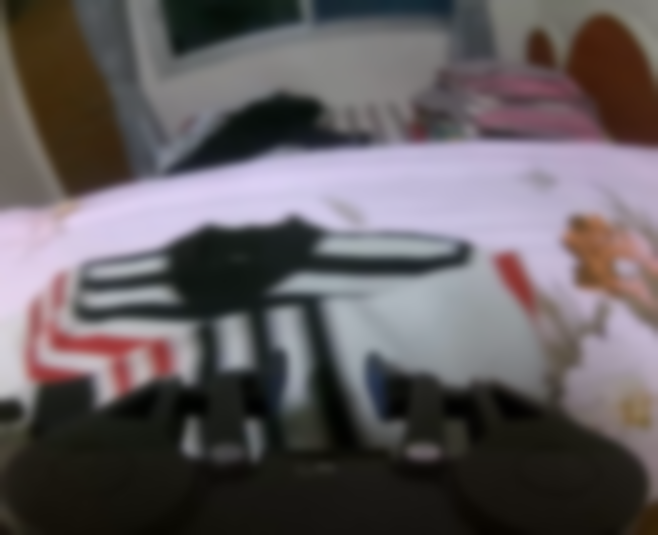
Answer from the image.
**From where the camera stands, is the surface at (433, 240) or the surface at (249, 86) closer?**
The surface at (433, 240)

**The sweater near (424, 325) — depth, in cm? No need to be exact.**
20 cm

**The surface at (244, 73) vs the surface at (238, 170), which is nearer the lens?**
The surface at (238, 170)

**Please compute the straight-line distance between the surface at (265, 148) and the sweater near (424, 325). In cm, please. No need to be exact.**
94 cm

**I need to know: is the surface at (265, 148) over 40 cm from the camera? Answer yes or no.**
Yes

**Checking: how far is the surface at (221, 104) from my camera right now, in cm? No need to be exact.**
163 cm

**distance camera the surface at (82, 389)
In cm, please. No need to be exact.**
19 cm

